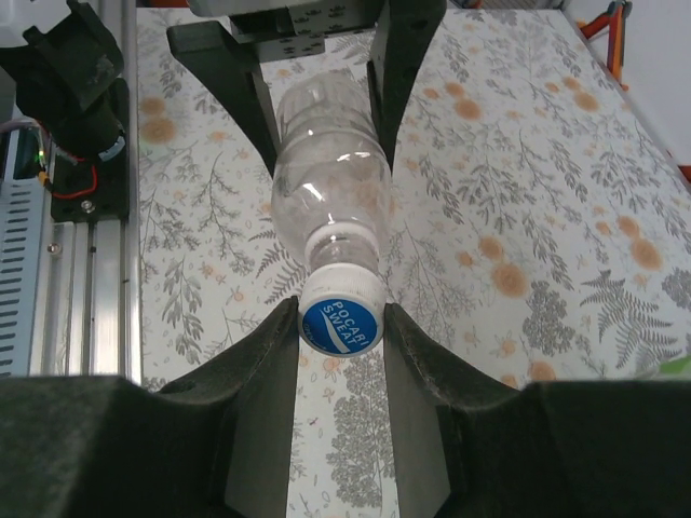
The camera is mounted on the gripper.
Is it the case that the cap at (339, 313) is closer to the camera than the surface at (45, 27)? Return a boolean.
true

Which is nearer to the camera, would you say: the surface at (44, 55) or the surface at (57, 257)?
the surface at (44, 55)

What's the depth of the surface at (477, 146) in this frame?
0.561 meters

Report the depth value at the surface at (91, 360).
0.368 meters

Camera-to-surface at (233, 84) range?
0.189 meters

